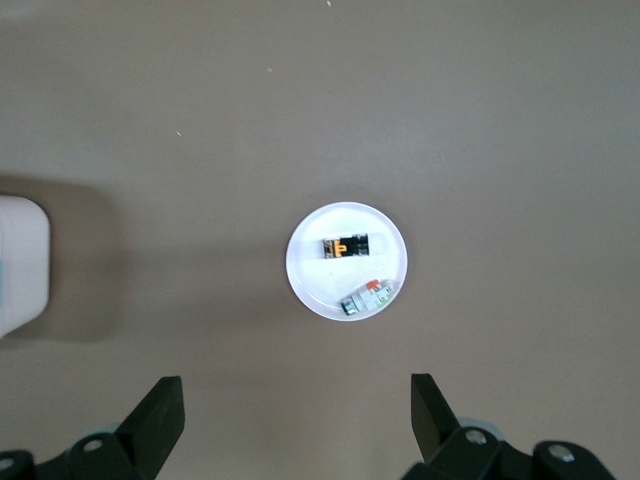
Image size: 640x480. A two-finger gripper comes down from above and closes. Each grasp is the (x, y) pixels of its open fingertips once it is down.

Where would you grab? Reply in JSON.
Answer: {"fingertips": [[343, 230], [348, 260]]}

